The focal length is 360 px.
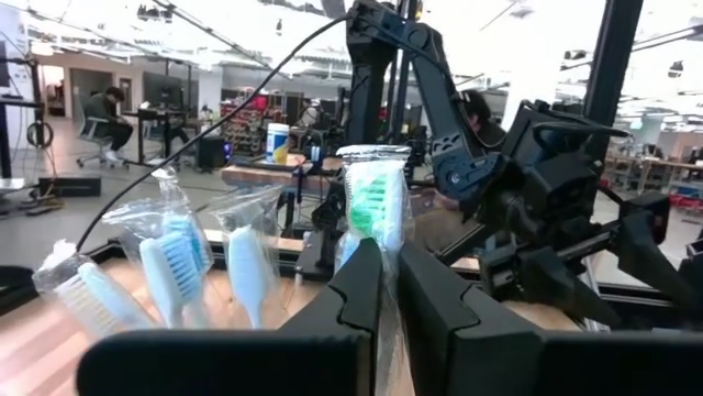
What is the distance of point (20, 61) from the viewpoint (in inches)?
136.11

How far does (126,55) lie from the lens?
460.6cm

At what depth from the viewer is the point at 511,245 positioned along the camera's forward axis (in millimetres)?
331

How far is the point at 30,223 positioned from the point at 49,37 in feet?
9.054

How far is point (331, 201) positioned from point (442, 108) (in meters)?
0.215

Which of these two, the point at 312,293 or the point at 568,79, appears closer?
the point at 312,293

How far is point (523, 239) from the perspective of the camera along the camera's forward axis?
0.357m

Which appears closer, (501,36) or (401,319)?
(401,319)

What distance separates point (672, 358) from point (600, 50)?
1.975ft

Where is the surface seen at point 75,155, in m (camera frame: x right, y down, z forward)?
(-3.452, -0.565, 4.363)

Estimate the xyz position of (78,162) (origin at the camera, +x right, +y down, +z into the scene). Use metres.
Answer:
(-3.400, -0.482, 4.349)

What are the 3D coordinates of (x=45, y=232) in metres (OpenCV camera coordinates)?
(-2.560, 0.260, 2.923)

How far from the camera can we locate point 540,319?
51.9 centimetres

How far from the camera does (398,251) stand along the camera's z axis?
3.87 inches

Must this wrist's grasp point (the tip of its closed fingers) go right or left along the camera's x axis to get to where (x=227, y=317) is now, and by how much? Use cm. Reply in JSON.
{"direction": "left", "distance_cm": 16.9}

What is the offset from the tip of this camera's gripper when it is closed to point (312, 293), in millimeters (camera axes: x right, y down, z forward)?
(-72, 119, 427)

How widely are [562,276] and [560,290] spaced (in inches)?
0.48

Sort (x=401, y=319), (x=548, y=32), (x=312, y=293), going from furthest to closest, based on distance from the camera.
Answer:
(x=548, y=32)
(x=312, y=293)
(x=401, y=319)

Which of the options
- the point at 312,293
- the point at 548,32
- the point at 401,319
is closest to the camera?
the point at 401,319

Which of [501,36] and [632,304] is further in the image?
[501,36]

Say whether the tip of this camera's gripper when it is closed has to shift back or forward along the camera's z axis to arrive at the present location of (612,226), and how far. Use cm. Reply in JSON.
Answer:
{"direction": "forward", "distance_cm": 21.5}

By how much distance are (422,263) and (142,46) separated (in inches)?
222.47

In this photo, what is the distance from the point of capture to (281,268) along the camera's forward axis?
0.580 metres

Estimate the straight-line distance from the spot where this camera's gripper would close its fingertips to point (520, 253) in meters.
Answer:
0.256

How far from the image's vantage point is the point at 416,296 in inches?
3.02

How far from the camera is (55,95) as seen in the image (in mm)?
4444
